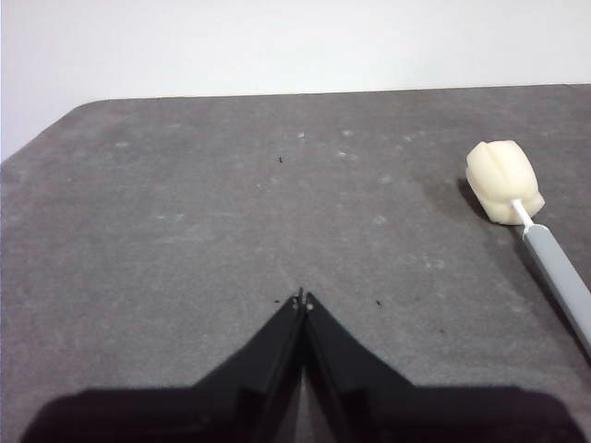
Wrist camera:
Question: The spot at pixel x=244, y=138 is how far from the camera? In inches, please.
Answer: 22.2 in.

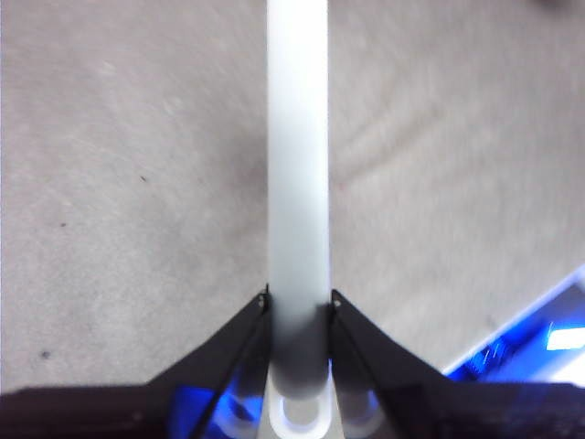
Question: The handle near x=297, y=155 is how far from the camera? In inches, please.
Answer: 4.5 in.

